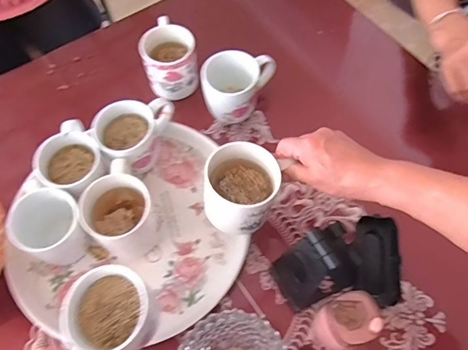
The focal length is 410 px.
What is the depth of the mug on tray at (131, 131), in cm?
56.9
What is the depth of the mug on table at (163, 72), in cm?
63.8
